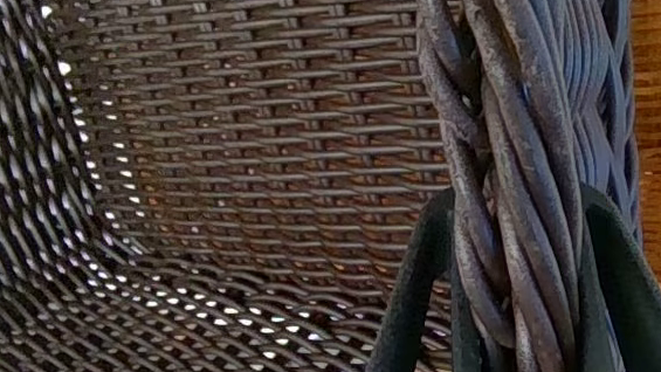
**Question:** camera to the point at (376, 8) longer than camera to the point at (489, 47)?
**Answer:** Yes.

**Question:** camera to the point at (460, 111) longer than camera to the point at (323, 102)?
**Answer:** No.

**Question:** camera to the point at (653, 26) longer than camera to the point at (496, 331)?
**Answer:** Yes.

**Question:** What's the depth of the point at (174, 243) in this frame? Round it. Use a full sentence.
**Answer:** The point at (174, 243) is at a depth of 34 cm.

**Question:** The point at (323, 102) and the point at (376, 8): distance? Round it. Use a full sentence.
**Answer:** The point at (376, 8) lies at a distance from the point at (323, 102) of about 4 cm.

